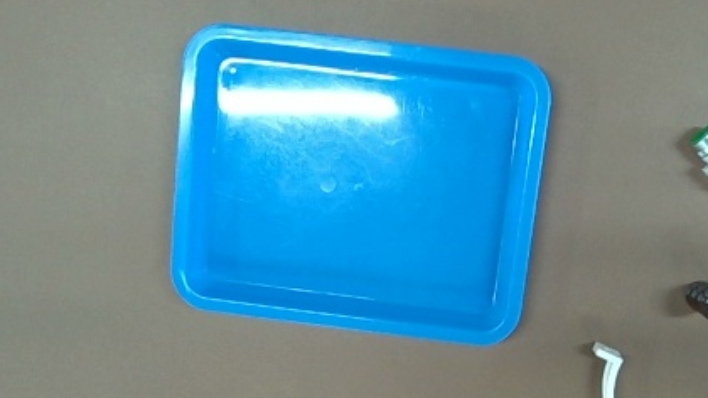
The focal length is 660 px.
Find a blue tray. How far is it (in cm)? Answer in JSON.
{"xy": [358, 177], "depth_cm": 62.2}
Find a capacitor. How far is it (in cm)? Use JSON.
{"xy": [707, 299], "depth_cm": 58.6}
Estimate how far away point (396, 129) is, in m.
0.614
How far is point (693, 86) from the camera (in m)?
0.596
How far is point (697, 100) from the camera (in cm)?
59.8
